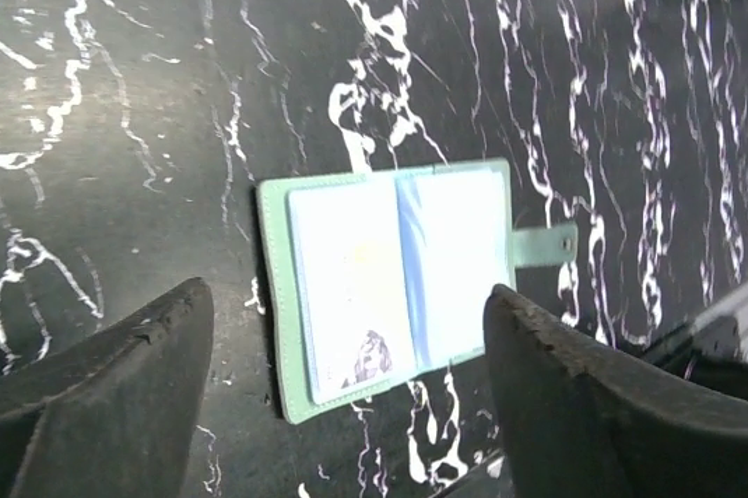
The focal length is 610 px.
> Fingertips to the white VIP card near <343, 218>, what's the distance? In mm, please. Use a full sentence.
From the fingertips, the distance to the white VIP card near <343, 218> comes to 123 millimetres.
> Does the card holder near <463, 246> lie on the left-hand or right-hand side of the gripper? Use a full sentence.
To center on the card holder near <463, 246>, the arm must translate right.
> How far should I advance the hand so its fingertips are level with the card holder near <463, 246>? In mm, please. Use a full sentence.
The axial distance from the jaws to the card holder near <463, 246> is 110 millimetres.
